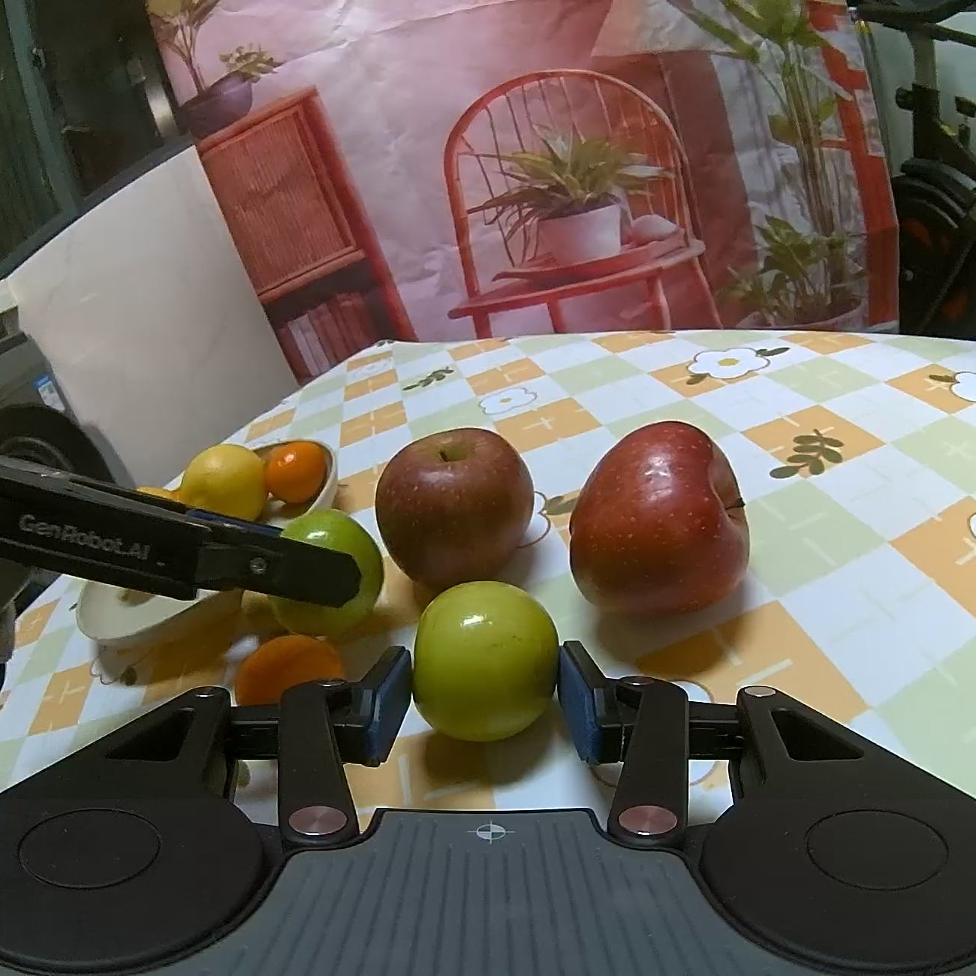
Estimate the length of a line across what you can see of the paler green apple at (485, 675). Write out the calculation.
Real size ≈ 4.1 cm
Opposite edges: (485, 581), (485, 741)
Apparent size = 741 − 581 = 160 px
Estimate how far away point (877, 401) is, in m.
0.249
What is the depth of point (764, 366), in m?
0.321
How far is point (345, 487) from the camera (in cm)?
35.2
